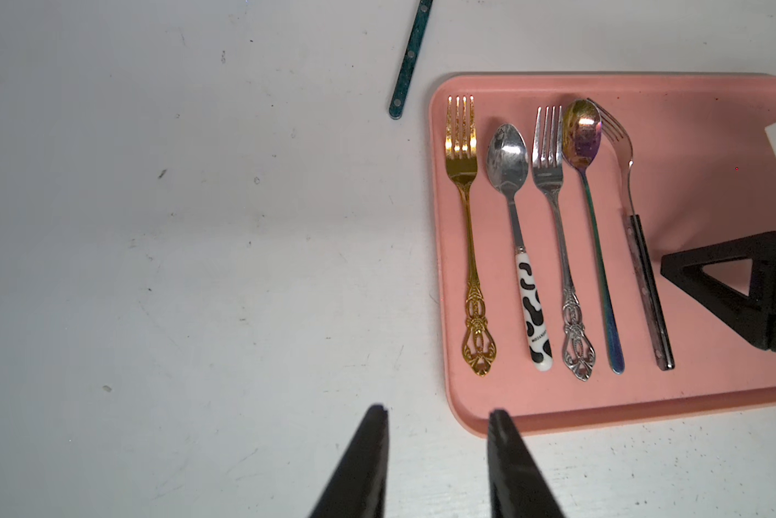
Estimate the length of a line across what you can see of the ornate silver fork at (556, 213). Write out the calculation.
True span ≈ 21.5 cm
Endpoints: (543, 107), (578, 378)
Span in pixels = sqrt((578 - 543)^2 + (378 - 107)^2) = 273 px
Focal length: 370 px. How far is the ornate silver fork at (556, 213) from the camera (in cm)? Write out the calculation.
Depth = focal length * true span / span in pixels = 370 * 21.5 / 273 = 29.1 cm
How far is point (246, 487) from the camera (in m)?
0.25
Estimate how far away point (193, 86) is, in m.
0.31
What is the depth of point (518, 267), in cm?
29.2
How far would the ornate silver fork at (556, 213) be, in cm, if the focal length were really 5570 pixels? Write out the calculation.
Depth = focal length * true span / span in pixels = 5570 * 21.5 / 273 = 438.7 cm
